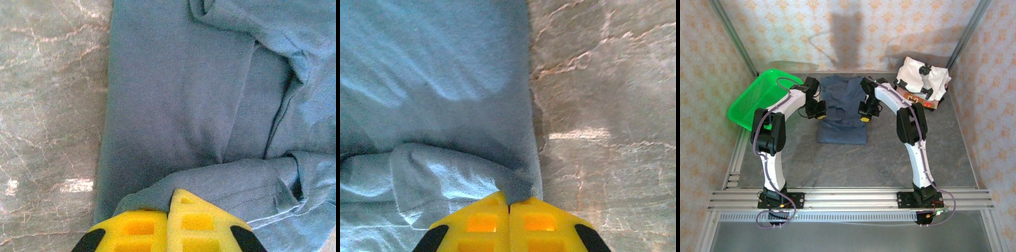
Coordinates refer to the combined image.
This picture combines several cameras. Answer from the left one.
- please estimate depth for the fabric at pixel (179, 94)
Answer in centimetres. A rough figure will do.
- That's 13 centimetres.
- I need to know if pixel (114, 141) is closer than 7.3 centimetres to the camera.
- No
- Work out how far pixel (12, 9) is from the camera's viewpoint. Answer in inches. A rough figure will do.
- Maybe 4 inches.
